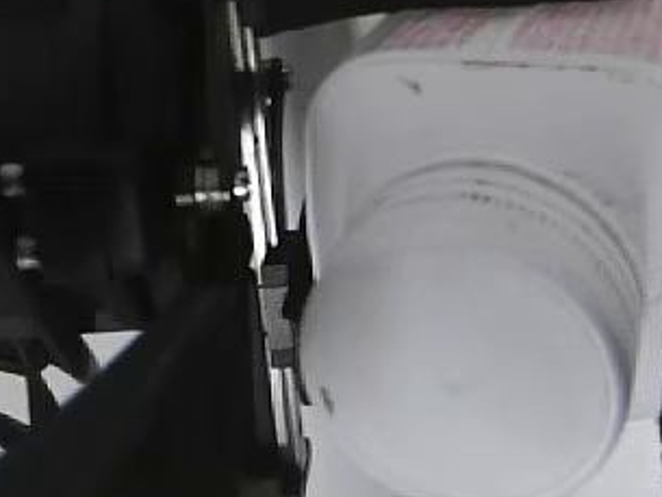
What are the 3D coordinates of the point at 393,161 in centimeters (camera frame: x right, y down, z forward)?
(0.8, -1.2, 14.5)

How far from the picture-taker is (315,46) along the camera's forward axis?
244 mm

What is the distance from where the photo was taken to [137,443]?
3.58 inches

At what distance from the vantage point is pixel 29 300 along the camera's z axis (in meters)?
0.186

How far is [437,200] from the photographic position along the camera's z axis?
128mm

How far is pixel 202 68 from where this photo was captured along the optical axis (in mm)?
181

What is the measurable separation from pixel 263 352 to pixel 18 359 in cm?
5.5

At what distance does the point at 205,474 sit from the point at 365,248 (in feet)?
0.106

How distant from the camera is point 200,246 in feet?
0.641

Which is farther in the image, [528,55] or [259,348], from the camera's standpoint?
[259,348]

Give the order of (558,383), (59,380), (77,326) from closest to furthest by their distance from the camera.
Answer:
(558,383), (77,326), (59,380)

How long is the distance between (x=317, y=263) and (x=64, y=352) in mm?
60

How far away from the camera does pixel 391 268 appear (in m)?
0.125

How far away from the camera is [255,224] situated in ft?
0.705

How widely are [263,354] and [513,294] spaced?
0.111 m

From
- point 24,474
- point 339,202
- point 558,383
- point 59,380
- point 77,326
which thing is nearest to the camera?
point 24,474

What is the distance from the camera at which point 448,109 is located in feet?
0.466

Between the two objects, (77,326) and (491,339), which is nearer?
(491,339)

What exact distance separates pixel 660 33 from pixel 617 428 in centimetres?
6.0

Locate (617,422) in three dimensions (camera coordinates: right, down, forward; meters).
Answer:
(0.033, 0.020, 0.123)

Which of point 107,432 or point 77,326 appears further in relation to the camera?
point 77,326

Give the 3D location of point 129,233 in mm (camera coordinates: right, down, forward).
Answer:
(-31, -3, 170)

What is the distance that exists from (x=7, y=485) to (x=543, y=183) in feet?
0.239
